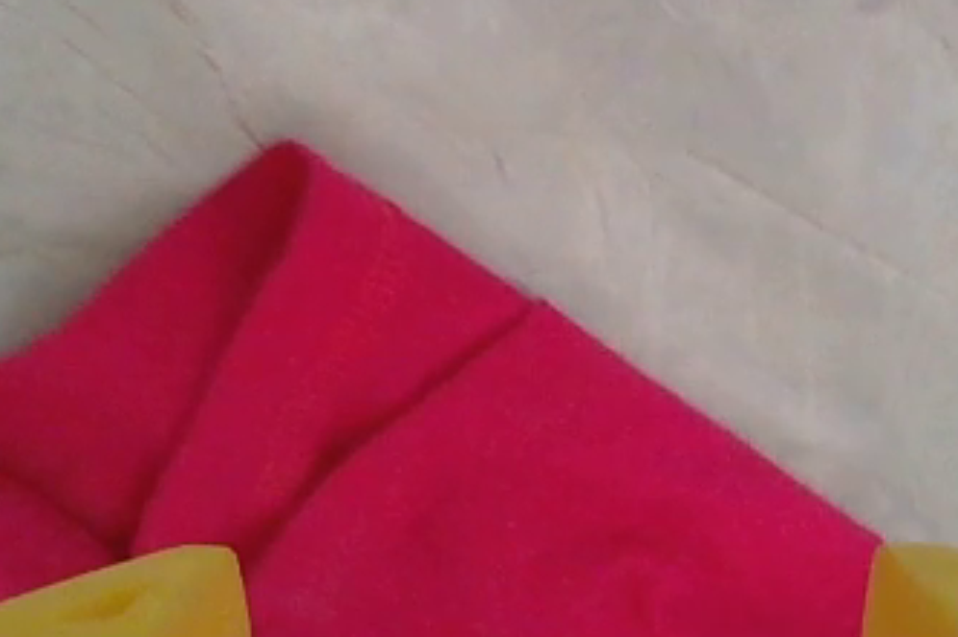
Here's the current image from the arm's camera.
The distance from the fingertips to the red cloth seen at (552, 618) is 13.7 centimetres.
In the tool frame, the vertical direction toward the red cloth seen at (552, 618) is down.
